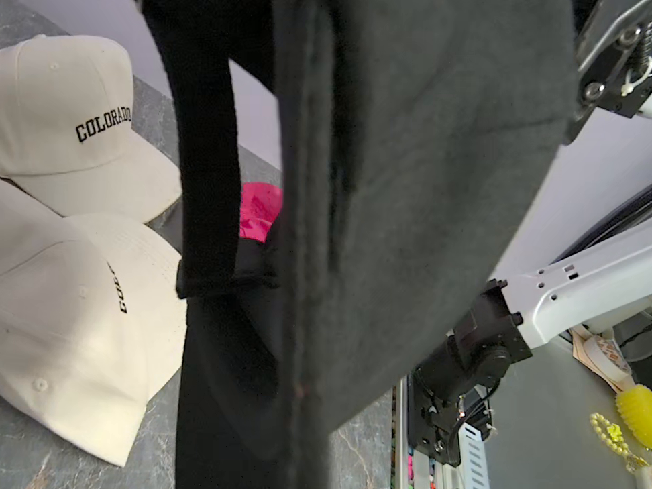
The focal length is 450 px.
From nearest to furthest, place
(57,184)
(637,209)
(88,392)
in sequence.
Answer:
(88,392)
(57,184)
(637,209)

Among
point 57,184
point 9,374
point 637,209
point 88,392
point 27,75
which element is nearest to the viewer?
point 9,374

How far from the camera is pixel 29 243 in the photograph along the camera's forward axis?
0.985ft

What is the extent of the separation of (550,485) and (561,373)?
25.5 centimetres

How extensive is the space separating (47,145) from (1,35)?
0.224m

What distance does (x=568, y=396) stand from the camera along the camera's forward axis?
0.766m

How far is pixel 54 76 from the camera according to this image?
0.440 meters

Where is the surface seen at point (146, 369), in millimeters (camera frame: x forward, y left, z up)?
(360, 151, -99)

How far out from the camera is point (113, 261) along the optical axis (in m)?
0.380

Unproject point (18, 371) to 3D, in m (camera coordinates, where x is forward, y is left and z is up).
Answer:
(0.282, 0.208, -0.081)

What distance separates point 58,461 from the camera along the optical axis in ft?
0.975

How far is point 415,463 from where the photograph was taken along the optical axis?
1.597 feet

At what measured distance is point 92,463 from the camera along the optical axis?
0.309 meters

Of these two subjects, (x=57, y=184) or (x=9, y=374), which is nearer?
(x=9, y=374)

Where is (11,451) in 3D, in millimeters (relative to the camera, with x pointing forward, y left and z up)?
(284, 219, -135)

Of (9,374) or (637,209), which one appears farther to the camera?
(637,209)

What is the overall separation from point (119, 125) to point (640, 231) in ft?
1.750

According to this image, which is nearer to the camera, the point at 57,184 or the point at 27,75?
the point at 27,75

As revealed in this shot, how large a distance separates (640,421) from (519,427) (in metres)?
0.308

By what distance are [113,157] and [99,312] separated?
235mm

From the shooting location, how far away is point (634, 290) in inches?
17.42

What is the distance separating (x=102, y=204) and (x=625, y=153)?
740mm

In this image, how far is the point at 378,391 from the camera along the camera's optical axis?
0.093m
